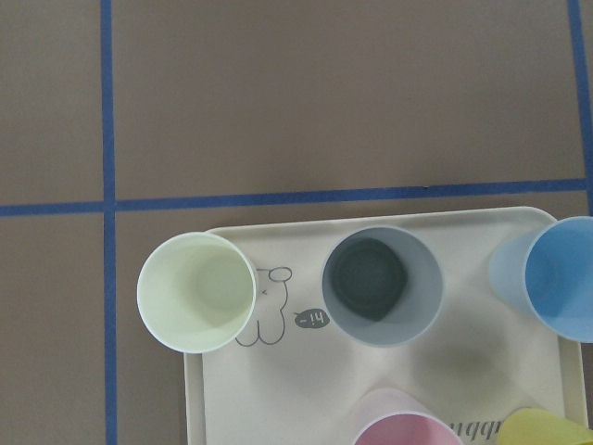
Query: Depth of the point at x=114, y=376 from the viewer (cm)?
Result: It's 35.6 cm away.
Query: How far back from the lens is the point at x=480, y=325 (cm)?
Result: 34.0 cm.
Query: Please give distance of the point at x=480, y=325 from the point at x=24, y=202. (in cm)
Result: The distance is about 39.4 cm.
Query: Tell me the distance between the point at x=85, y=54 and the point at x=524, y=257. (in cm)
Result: 38.5 cm
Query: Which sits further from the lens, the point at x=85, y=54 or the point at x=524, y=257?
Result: The point at x=85, y=54 sits farther back.
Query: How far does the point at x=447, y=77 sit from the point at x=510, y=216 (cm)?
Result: Close to 12.6 cm.
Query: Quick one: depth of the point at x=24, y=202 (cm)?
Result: Depth: 37.1 cm.
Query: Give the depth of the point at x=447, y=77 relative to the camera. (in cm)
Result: Its depth is about 36.0 cm.
